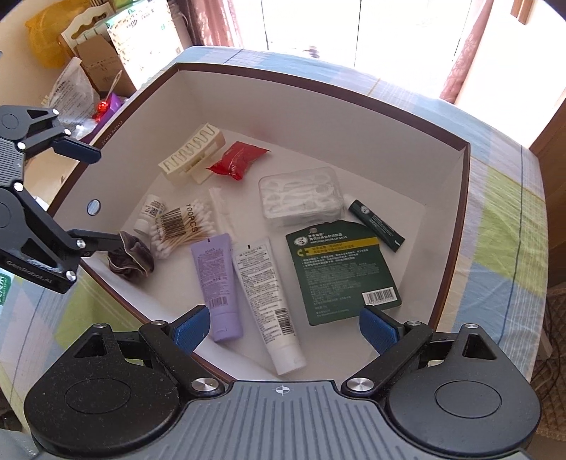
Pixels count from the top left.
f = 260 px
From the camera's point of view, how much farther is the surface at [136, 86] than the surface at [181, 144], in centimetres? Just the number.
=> 50.6
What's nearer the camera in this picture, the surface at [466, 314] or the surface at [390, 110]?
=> surface at [390, 110]
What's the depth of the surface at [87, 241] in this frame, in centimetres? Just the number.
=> 15.3
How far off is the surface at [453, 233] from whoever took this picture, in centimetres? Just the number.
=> 15.7
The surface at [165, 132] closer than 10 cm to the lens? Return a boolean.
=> False
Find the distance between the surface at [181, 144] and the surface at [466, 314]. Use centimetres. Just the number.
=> 43.0
